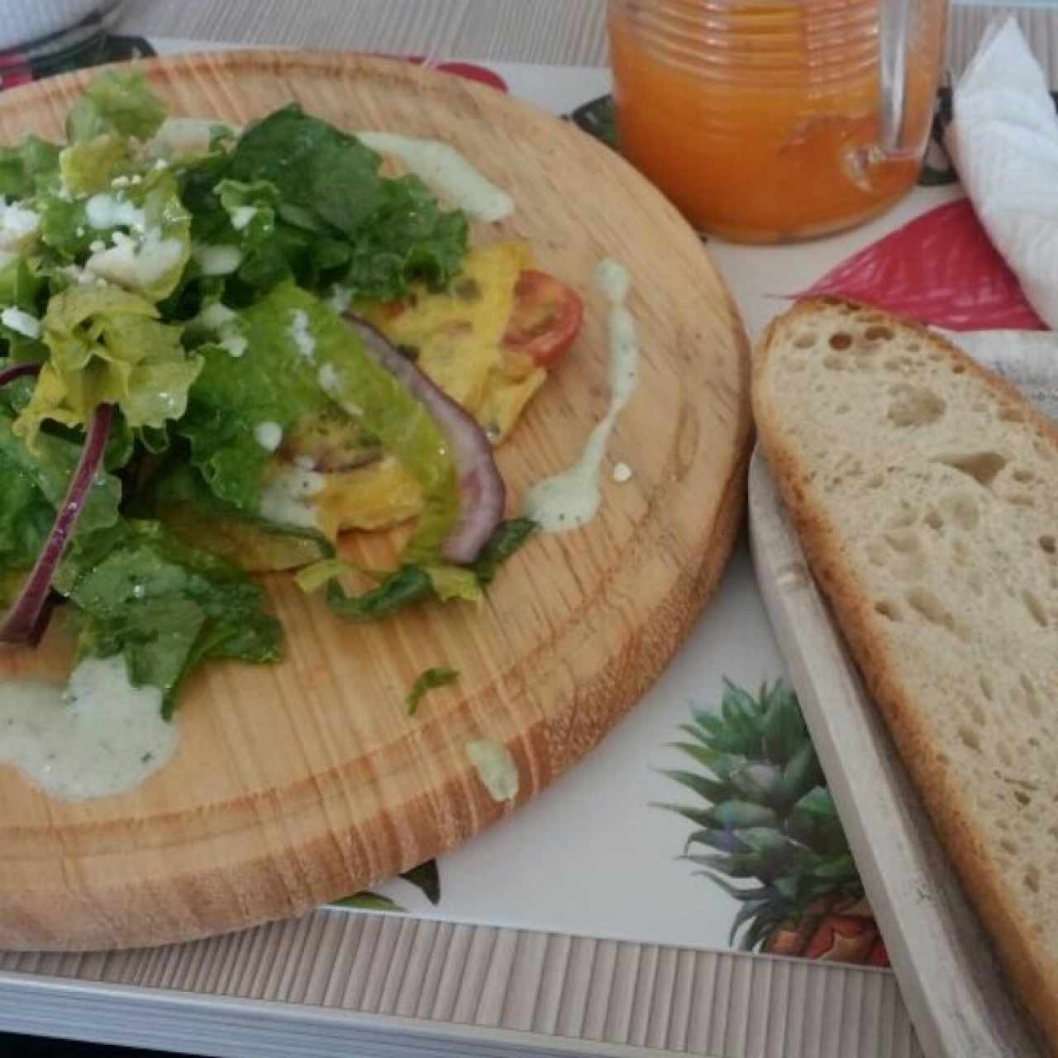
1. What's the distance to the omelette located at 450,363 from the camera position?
0.578 metres
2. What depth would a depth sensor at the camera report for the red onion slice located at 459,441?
0.557 metres
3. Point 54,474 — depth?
0.538 metres
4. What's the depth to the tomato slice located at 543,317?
0.591 metres
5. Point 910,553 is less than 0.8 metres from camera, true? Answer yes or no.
yes
